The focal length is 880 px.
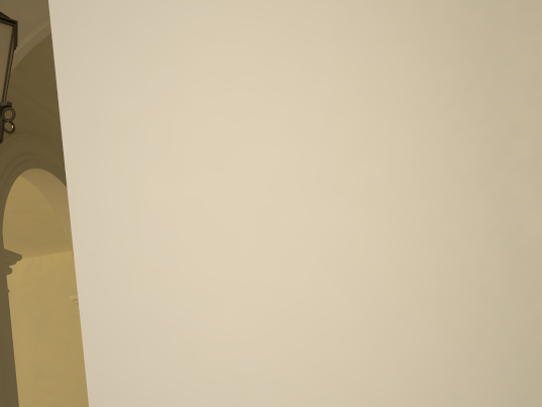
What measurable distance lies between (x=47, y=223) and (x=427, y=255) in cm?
1782

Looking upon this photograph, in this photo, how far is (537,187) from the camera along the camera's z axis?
2.94ft

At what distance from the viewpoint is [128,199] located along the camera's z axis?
100cm

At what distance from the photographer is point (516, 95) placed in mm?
924

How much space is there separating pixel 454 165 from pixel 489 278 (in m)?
0.12

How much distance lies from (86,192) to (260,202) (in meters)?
0.20

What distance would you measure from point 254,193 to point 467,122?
0.76 ft

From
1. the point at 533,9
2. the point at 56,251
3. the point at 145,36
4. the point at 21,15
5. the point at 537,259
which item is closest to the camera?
the point at 537,259

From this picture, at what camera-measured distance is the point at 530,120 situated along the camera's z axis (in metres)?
0.91

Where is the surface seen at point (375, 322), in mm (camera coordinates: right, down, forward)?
(108, 120, 903)

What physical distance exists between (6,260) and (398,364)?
9.57 m

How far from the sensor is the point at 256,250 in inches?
37.5

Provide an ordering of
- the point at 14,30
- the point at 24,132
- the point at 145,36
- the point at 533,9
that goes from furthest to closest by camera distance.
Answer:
1. the point at 24,132
2. the point at 14,30
3. the point at 145,36
4. the point at 533,9

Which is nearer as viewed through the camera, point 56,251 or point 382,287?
point 382,287

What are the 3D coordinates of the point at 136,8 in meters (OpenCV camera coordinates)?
(-0.15, -0.21, 1.05)

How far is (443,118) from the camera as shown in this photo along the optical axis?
3.08 ft

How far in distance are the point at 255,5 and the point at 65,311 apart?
19807mm

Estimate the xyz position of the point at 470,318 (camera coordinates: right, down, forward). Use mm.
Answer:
(201, 113, 881)

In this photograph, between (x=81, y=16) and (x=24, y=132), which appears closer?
(x=81, y=16)

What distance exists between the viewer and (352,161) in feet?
3.12

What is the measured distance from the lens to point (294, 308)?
93 cm

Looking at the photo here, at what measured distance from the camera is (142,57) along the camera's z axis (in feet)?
3.40

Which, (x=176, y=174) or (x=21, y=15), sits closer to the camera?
(x=176, y=174)
